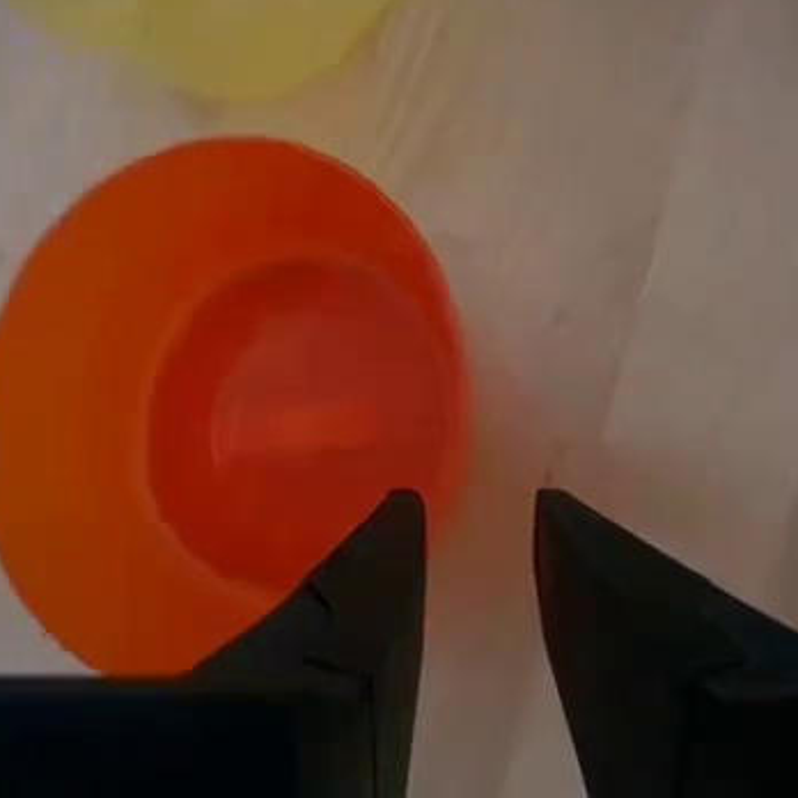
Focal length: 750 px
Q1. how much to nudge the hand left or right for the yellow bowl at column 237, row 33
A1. Left 6.6 centimetres.

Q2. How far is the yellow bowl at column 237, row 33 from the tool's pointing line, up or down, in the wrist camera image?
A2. Up 8.2 centimetres.

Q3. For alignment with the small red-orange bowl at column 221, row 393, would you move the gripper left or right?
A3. Left.

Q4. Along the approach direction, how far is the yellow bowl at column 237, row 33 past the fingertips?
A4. Around 15.4 centimetres.

